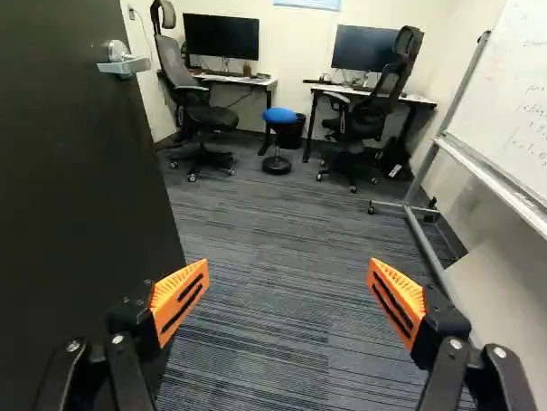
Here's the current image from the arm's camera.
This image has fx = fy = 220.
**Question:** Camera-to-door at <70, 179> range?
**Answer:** approx. 41.6 centimeters

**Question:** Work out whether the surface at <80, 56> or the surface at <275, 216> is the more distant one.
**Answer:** the surface at <275, 216>

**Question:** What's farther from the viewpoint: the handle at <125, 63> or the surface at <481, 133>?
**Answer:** the surface at <481, 133>

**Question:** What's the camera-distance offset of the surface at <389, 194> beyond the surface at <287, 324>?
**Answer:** approx. 108.1 centimeters

